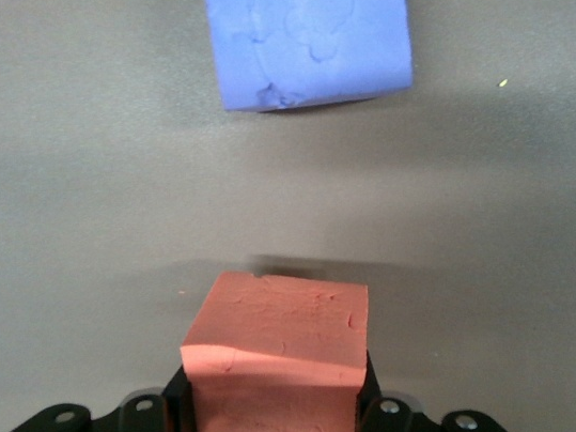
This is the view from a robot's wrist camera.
Q: Estimate how far the spot at pixel (100, 329) lies from the spot at pixel (168, 165) in the physical scene. Report lengths in inches. A rough figure will do.
A: 4
Q: So how far away from us is the spot at pixel (50, 199) in this picture? Report lengths in inches. A rough figure will do.
A: 8
Q: Is the spot at pixel (100, 329) further back in the scene than the spot at pixel (182, 90)?
A: yes
Q: distance from the spot at pixel (50, 199) to the spot at pixel (1, 325)? Report lengths in inches. A rough figure will do.
A: 3
Q: How long would a straight line from the spot at pixel (30, 155) to the spot at pixel (182, 90) be? Report lengths in inches. A rough figure will do.
A: 3
Q: camera to the spot at pixel (247, 142) distance pls
Report lengths in inches. A rough figure will do.
A: 8
Q: What's the z-distance of the spot at pixel (1, 325) from the camera? Report lengths in inches. A rough figure will do.
A: 9
